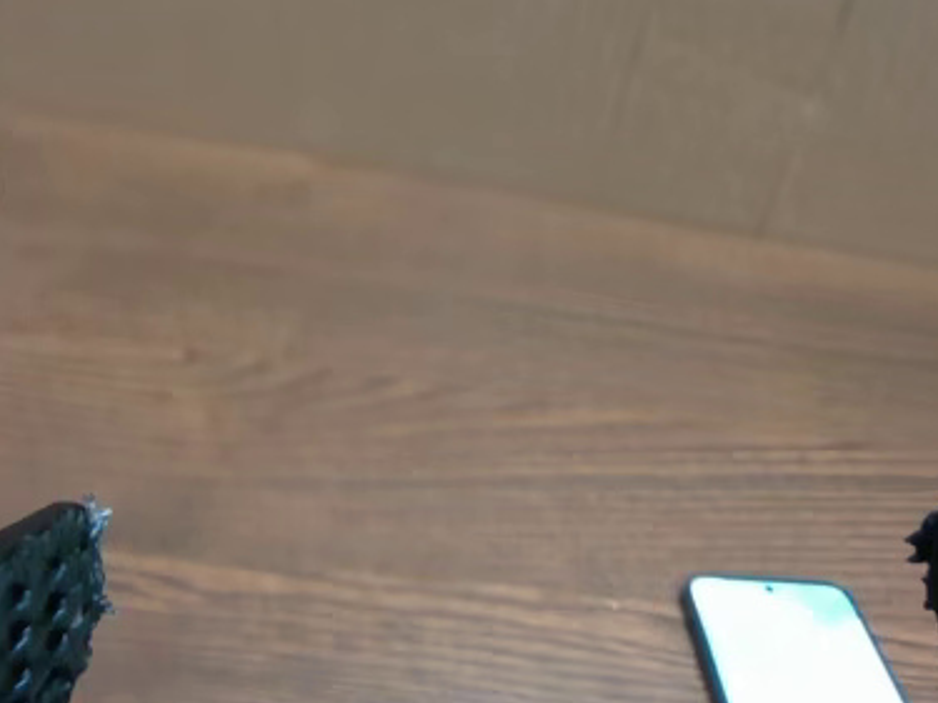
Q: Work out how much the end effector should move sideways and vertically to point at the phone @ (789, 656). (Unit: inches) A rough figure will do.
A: right by 5, down by 8
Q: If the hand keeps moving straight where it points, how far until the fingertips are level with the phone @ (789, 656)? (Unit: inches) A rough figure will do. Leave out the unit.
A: 6
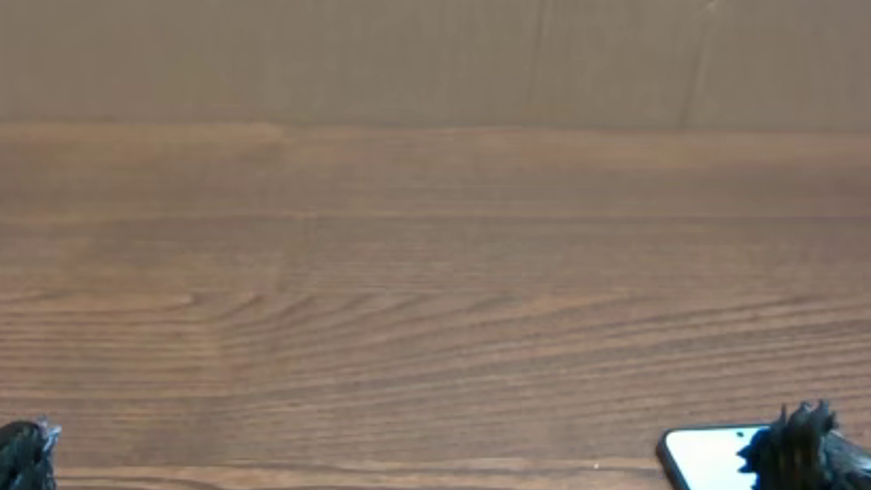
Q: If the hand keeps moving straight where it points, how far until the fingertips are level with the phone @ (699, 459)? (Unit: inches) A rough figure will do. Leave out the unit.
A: 6
